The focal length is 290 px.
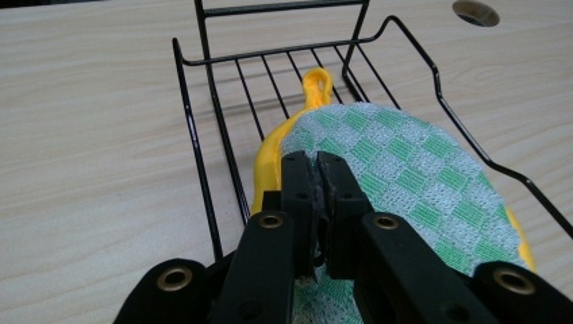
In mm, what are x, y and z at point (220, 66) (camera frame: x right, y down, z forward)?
(-51, -75, 229)

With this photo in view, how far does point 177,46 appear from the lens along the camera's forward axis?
0.153m

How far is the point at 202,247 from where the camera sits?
156 mm

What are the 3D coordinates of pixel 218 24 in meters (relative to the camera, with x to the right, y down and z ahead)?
(-0.059, -0.119, 0.253)

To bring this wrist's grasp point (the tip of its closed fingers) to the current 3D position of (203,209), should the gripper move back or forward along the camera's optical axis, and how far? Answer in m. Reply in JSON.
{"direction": "forward", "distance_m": 0.053}

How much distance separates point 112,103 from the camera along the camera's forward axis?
0.200 metres

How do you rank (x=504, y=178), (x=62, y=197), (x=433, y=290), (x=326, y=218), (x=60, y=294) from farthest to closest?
(x=504, y=178), (x=62, y=197), (x=60, y=294), (x=326, y=218), (x=433, y=290)

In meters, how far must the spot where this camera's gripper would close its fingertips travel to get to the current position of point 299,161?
0.016

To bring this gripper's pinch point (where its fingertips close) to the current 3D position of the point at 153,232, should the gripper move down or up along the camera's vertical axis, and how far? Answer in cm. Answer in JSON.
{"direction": "down", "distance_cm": 3.1}

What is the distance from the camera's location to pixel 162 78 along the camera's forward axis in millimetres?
215

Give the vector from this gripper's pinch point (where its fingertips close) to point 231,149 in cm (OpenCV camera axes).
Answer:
(-4.5, -1.6, 7.4)

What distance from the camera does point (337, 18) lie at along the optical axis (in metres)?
0.274

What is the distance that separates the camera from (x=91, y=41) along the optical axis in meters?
0.230

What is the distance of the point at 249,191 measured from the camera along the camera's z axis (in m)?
0.176

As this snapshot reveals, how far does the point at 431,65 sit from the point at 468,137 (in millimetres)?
45

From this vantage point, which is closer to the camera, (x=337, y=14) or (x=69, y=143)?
(x=69, y=143)

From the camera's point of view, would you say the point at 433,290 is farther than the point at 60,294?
No

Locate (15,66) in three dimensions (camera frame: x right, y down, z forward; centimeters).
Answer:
(-19.4, -6.8, 20.9)

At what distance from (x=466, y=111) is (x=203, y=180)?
0.207 metres

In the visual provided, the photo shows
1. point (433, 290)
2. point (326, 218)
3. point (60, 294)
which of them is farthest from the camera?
point (60, 294)

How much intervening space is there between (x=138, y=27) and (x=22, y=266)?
19.2 cm

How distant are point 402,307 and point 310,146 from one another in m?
0.083

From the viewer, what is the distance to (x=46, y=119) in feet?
0.619

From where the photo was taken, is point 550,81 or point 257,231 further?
point 550,81

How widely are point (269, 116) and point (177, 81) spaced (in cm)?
7.4

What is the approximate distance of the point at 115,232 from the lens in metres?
0.156

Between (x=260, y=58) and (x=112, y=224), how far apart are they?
16.0 cm
